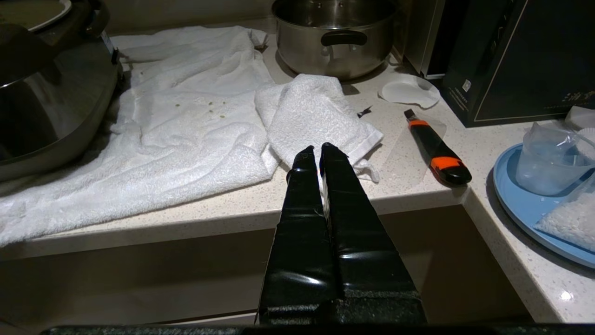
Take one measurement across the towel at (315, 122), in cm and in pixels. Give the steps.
Physical size ~ 20.6 cm
Endpoints: (258, 112), (382, 134)
Size in the image = sqrt((382 - 258)**2 + (134 - 112)**2) = 126 px
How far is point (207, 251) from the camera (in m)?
0.468
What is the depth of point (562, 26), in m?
0.390
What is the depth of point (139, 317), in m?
0.648
